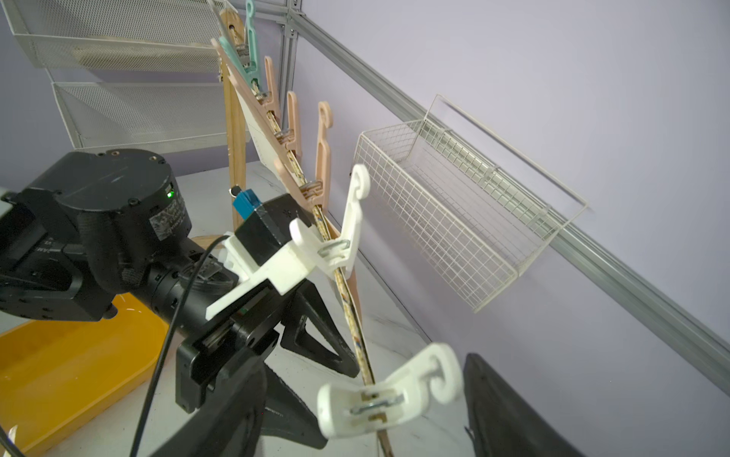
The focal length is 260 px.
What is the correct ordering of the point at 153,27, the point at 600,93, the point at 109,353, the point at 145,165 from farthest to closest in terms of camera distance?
the point at 153,27, the point at 109,353, the point at 600,93, the point at 145,165

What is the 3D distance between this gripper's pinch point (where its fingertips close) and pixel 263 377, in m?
0.037

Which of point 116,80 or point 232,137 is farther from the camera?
point 116,80

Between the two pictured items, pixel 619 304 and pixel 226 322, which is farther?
pixel 619 304

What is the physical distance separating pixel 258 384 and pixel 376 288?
0.594 metres

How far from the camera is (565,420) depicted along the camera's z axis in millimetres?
446

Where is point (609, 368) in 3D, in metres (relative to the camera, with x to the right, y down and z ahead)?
(0.365, 0.198, 0.374)

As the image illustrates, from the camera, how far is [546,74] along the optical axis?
32.6cm

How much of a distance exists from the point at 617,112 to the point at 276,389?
1.399 feet

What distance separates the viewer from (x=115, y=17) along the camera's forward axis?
0.463 m

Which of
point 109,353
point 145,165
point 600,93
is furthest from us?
point 109,353

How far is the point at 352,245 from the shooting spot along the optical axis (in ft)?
0.428

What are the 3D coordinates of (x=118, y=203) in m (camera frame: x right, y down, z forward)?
(-0.136, -0.010, 0.143)

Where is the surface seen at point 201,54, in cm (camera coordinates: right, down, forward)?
(-29.8, -29.4, 47.7)

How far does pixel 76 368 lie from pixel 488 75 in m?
0.762

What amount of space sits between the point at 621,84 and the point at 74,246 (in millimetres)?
516

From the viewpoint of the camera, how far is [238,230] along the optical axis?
5.82 inches

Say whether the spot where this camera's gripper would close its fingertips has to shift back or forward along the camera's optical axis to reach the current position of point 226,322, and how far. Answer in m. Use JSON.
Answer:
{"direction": "forward", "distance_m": 0.078}

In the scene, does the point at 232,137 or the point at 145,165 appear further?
the point at 232,137

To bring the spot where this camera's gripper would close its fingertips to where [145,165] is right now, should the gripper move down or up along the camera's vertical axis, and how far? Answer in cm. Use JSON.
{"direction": "up", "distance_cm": 8.5}

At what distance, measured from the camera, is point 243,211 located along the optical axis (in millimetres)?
156

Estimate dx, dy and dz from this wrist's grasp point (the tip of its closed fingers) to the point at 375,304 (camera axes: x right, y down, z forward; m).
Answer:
(0.035, 0.139, 0.544)

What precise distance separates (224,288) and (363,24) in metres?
0.541

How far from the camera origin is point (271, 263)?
145mm

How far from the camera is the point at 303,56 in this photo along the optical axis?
2.245ft

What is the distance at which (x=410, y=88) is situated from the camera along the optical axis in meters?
0.478

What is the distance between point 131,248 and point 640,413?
0.625m
